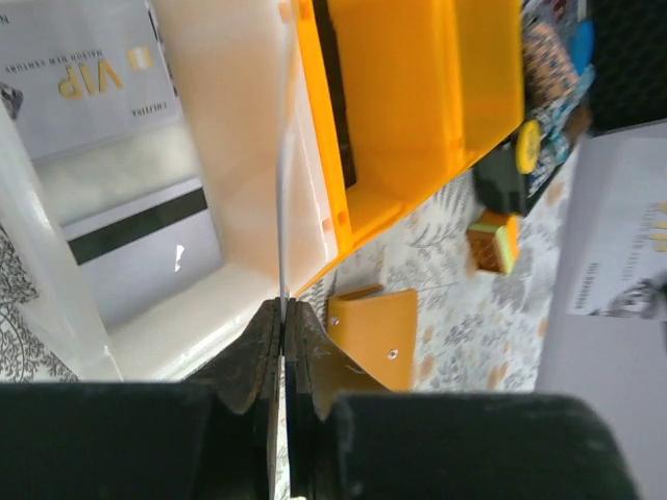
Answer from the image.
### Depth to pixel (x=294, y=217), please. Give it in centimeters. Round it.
21

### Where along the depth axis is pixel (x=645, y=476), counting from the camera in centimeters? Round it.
76

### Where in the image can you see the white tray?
(x=162, y=333)

